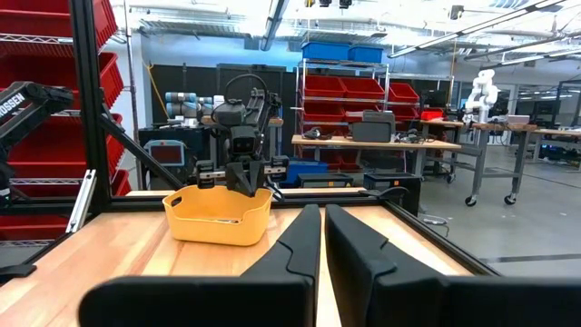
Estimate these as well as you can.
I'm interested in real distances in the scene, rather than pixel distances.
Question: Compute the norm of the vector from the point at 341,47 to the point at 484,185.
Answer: 3.25 m

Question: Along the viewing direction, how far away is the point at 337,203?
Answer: 0.81 m

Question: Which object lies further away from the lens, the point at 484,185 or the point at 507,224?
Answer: the point at 484,185

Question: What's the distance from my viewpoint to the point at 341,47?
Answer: 3.51 m

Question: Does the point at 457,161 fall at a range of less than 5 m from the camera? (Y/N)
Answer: Y

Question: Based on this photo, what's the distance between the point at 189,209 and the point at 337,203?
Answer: 0.39 m

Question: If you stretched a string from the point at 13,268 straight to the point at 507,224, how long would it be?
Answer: 3.74 m

